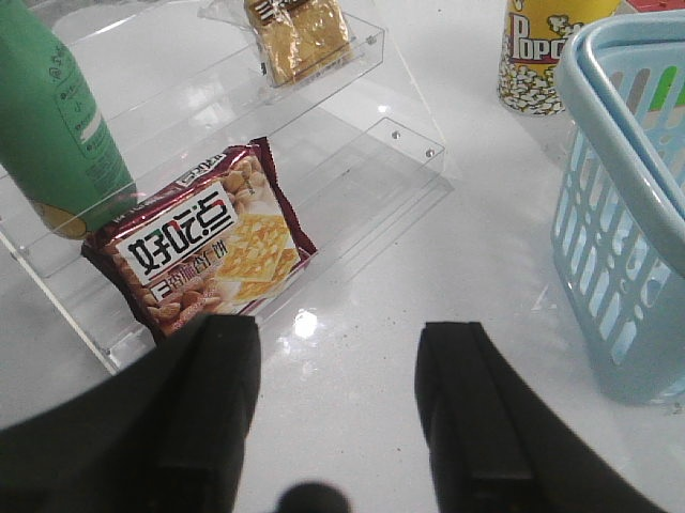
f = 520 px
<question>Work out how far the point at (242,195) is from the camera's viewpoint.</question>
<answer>37.8 cm</answer>
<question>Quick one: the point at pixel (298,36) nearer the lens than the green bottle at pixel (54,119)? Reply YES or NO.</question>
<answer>NO</answer>
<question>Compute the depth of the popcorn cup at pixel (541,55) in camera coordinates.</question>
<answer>52.4 cm</answer>
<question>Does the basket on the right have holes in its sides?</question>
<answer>Yes, it does.</answer>
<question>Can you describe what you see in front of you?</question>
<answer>I see a pale, shiny surface with a clear plastic tray or stand holding a snack packet, a green cylindrical container and another wrapped snack. A light blue plastic basket is on the right, with a popcorn container behind it. The dark fingers of my gripper are at the bottom of the view.</answer>
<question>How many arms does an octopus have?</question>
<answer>Eight arms</answer>
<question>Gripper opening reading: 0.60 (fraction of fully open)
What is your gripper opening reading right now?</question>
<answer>0.60 of fully open</answer>
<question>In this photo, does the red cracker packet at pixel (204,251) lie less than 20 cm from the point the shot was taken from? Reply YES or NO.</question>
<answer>NO</answer>
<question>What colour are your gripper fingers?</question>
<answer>My gripper fingers are black.</answer>
